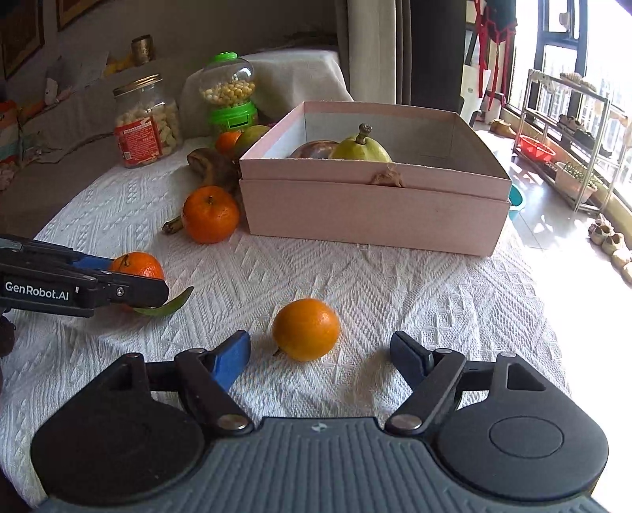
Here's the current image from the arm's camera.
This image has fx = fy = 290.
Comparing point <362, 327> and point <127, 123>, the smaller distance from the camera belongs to point <362, 327>.
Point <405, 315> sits 0.174 meters from the camera.
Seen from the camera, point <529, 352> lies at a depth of 0.145 meters.
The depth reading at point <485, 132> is 2.246 meters.
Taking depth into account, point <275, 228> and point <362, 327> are 0.107 meters apart.
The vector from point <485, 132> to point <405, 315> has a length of 2.868 meters.
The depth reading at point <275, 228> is 0.230 meters.
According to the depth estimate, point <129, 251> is 0.234 meters from the camera.
